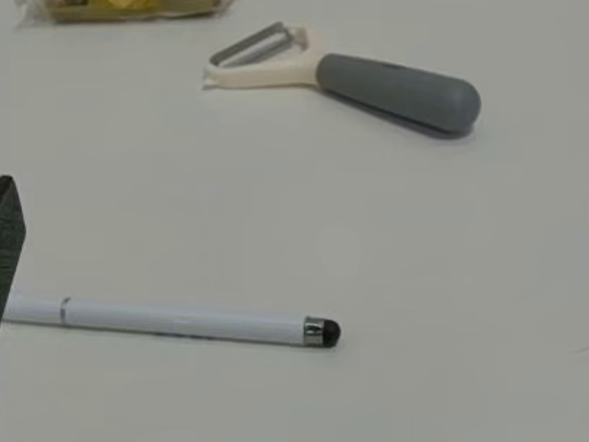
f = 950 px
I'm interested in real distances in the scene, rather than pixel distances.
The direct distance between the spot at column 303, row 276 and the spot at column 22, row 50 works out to 27.6 cm.
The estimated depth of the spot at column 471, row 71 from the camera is 45.9 cm.
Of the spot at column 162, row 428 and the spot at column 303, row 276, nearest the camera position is the spot at column 162, row 428.
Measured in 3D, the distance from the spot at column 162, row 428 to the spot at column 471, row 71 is 26.0 cm.
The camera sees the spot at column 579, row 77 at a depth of 44.3 cm.
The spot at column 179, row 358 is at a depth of 29.8 cm.
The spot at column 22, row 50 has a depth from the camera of 52.7 cm.
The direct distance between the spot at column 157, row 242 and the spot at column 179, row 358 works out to 6.9 cm.
